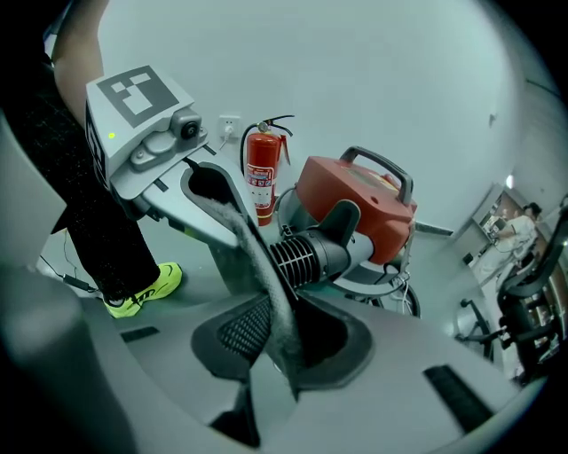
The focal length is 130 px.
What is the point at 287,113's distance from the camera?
43.7 centimetres

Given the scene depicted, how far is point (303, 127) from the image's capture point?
18.70 inches

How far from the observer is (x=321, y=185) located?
0.542 feet

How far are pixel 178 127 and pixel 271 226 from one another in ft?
2.014

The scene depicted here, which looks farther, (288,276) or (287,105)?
(287,105)

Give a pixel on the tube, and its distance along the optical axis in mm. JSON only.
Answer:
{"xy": [276, 296], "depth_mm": 96}

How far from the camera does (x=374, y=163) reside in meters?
0.577

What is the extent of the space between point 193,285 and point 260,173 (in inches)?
19.30

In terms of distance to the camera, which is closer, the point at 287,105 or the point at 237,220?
the point at 237,220

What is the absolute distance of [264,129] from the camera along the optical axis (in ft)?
1.316

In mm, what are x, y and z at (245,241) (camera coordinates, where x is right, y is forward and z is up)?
(-34, 115, -14)

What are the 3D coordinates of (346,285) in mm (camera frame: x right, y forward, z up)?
(91, 174, -88)

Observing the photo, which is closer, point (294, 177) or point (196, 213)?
point (196, 213)

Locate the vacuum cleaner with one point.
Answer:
(355, 200)

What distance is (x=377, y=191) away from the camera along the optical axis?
15.7cm

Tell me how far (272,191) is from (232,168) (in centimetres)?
43.4

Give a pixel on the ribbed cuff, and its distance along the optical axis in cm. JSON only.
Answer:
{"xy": [303, 253], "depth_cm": 12.5}

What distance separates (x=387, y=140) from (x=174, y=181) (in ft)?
2.645

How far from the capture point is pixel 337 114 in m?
0.433

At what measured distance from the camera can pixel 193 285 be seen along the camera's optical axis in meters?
0.411
